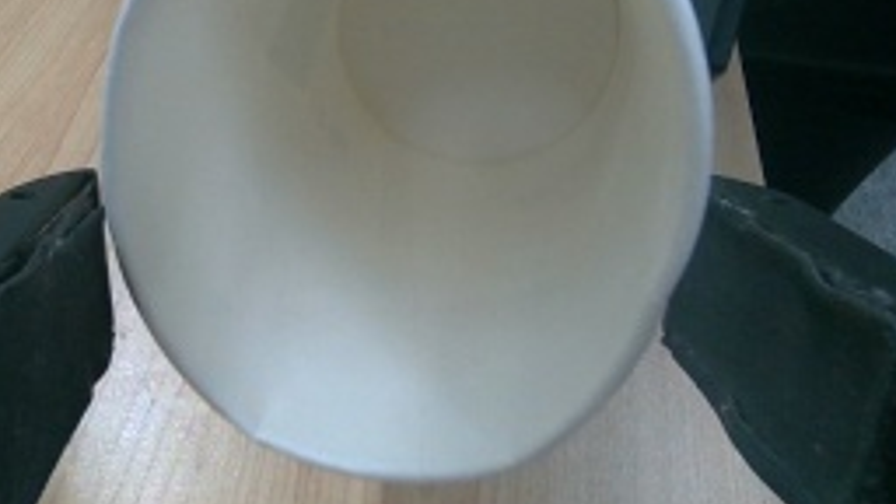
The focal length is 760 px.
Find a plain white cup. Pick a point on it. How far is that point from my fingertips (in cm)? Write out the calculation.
Where the fingertips would meet: at (411, 241), depth: about 11.2 cm
Plain white cup: at (407, 148), depth: about 13.6 cm
Forward = object depth - fingertip depth = 13.6 - 11.2 = 2.4 cm
Right of the fingertips: about 0.2 cm
Down from the fingertips: about -1.6 cm
Distance = sqrt(forward^2 + right^2 + down^2) = sqrt(2.4^2 + 0.2^2 + (-1.6)^2) = 2.9 cm
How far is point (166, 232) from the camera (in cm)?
9.1
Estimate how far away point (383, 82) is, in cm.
13.3
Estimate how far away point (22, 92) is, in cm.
26.6
